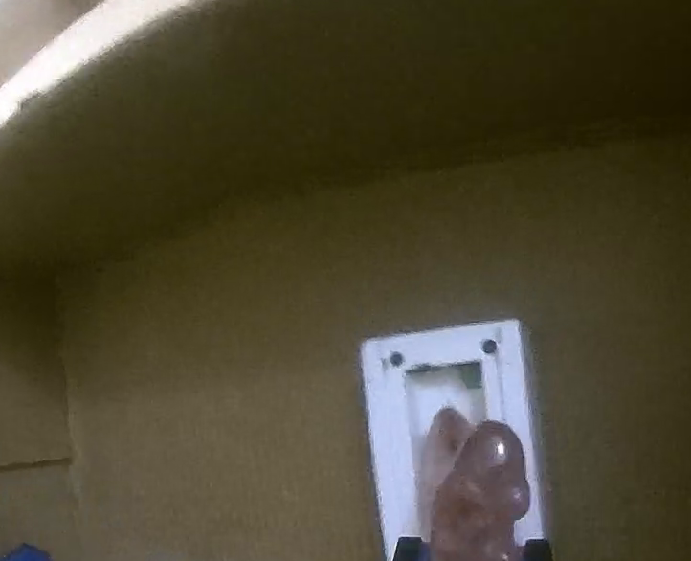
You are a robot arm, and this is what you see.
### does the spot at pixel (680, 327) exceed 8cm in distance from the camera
Yes.

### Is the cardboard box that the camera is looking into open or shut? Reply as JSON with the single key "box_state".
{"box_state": "open"}

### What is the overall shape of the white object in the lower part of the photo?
It is rectangular, like a frame with a rectangular recess in the middle.

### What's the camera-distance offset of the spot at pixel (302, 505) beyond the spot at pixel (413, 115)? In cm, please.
I'd say 3.6cm.

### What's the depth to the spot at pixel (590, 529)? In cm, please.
13.7cm from the camera.

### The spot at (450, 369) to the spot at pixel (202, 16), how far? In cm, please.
Straight line: 10.4cm.

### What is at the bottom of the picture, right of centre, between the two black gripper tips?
A shiny, lumpy, reddish-brown translucent object

